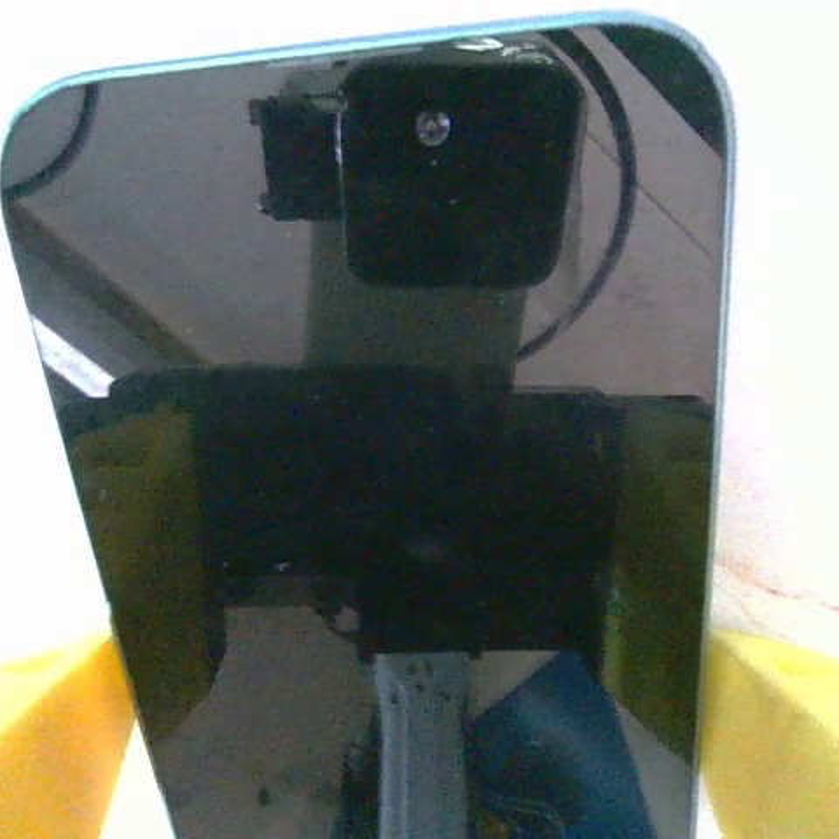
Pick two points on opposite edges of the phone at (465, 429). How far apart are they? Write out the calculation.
Actual size: about 7.9 cm
Opposite edges: (62, 429), (714, 429)
Apparent size = 714 - 62 = 652 px
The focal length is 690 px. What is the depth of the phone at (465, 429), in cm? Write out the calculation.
Distance from the camera = focal length * actual size / apparent size = 690 * 7.9 / 652 = 8.4 cm
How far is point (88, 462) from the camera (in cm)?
8.3
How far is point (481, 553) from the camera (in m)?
0.09
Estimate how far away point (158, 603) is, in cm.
8.9
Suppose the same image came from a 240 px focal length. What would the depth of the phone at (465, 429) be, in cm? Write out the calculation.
Distance from the camera = focal length * actual size / apparent size = 240 * 7.9 / 652 = 2.9 cm
